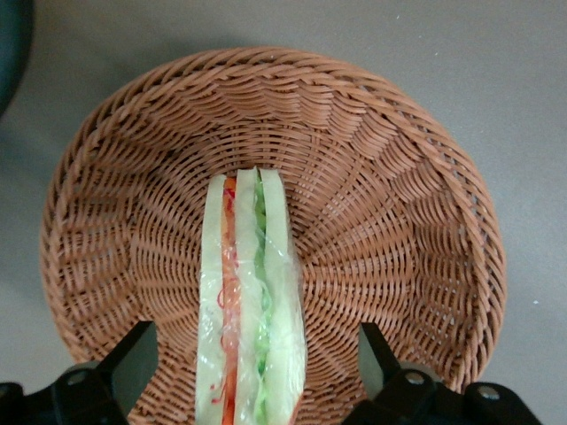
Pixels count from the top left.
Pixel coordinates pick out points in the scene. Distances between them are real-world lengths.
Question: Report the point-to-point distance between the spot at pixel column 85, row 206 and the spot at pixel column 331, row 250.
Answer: 0.168 m

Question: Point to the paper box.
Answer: I don't see the paper box anywhere in the frame.

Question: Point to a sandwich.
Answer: column 252, row 300

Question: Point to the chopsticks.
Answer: No chopsticks in view, so I can't say.

